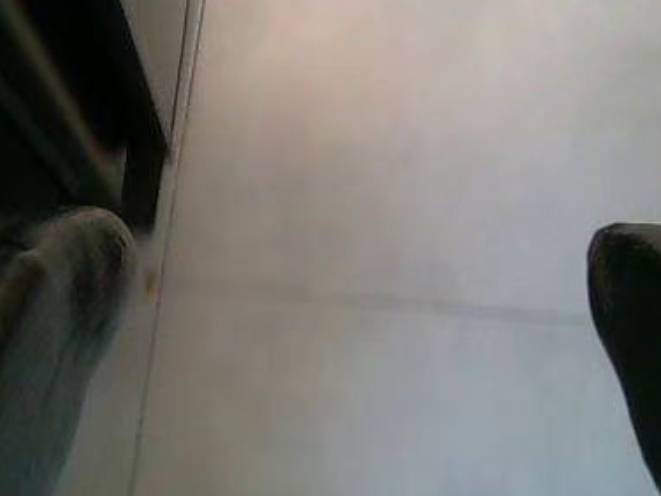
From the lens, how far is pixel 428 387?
704mm

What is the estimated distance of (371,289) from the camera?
2.396 ft

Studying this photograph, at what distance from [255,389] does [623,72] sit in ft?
1.859

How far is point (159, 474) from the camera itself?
0.668 metres

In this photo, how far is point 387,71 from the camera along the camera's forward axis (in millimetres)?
823

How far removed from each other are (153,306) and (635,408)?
642 millimetres

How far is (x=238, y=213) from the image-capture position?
0.744m

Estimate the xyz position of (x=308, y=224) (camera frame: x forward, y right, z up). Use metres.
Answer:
(0.752, -0.023, 0.026)

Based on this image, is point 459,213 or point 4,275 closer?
point 4,275

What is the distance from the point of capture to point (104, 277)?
0.096 meters

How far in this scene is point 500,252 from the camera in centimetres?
74.3

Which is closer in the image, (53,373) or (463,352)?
(53,373)

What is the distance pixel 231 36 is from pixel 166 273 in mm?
298

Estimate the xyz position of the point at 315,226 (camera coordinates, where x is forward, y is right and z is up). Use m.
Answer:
(0.753, -0.016, 0.024)

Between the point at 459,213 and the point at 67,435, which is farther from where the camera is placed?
the point at 459,213

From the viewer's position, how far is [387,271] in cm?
73.7

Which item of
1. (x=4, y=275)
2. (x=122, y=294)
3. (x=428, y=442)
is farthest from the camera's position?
(x=428, y=442)

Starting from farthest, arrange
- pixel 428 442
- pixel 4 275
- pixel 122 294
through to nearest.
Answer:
pixel 428 442, pixel 122 294, pixel 4 275

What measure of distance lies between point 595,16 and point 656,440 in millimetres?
878

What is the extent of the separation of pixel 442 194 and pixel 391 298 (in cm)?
13.0

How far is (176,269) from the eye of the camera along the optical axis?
0.716 meters

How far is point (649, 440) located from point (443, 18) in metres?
0.816

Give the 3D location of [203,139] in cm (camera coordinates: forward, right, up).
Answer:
(77.2, -14.0, 11.9)
